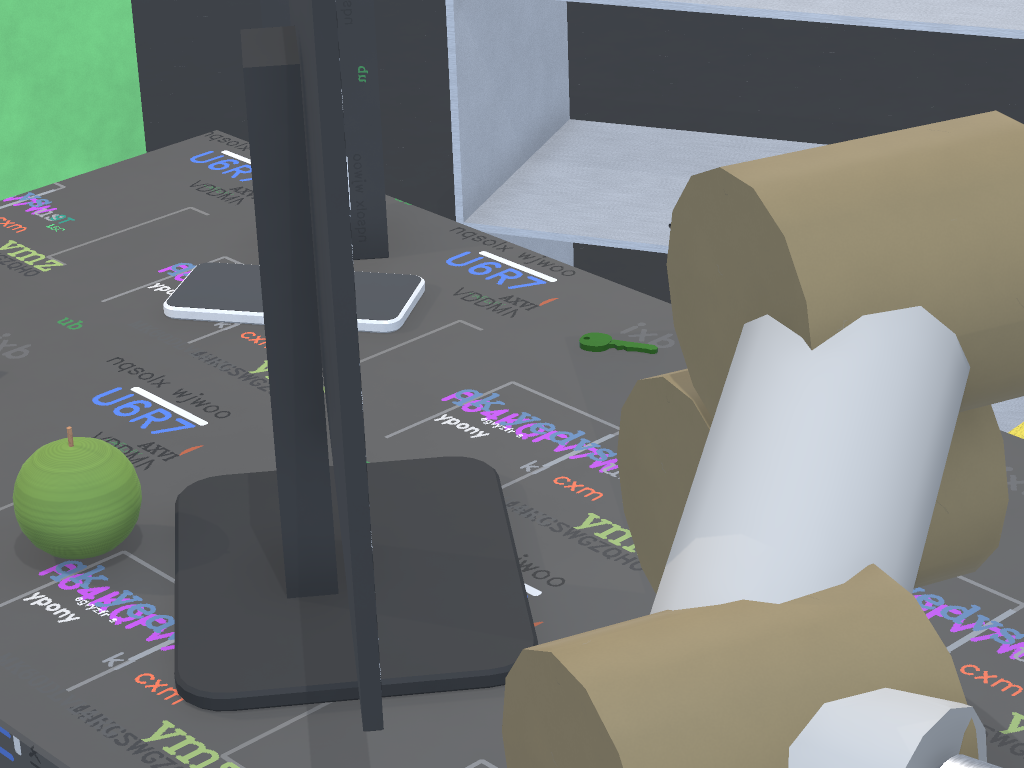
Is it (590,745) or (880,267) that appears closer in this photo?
(590,745)

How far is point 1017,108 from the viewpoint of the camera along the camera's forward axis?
366.8 centimetres

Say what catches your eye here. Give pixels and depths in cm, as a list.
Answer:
- monitor [423,510]: 134.5 cm

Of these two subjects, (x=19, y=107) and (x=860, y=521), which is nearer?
(x=860, y=521)

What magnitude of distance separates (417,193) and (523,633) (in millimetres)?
2259

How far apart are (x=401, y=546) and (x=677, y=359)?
0.903 ft

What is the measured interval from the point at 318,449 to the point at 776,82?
104.36 inches

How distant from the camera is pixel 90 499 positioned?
1.298 meters

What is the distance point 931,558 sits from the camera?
103.8 cm

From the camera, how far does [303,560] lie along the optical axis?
1.261m

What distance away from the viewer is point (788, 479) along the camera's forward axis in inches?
34.49

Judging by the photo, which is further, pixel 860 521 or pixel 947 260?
pixel 947 260

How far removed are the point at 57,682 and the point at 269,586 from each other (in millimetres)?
116

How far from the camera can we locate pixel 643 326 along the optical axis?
1563mm

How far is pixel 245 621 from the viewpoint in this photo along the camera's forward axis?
1.251 metres

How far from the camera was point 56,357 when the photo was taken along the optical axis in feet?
5.094

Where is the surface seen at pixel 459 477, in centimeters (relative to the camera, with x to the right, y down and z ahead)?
(-2.8, 4.9, 137.6)

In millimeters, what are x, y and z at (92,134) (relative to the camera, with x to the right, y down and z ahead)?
(-314, -187, 1960)
